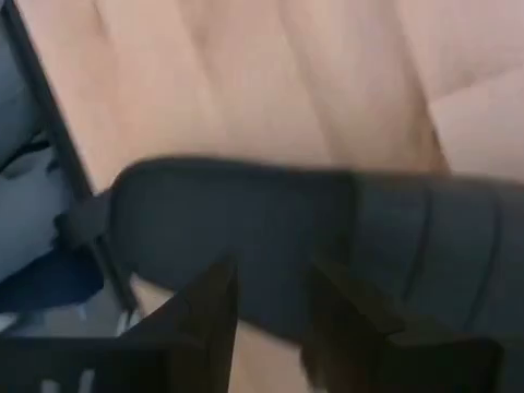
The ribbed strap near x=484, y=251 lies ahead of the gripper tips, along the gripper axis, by 18 mm.
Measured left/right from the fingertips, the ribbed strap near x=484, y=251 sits 78 mm right.
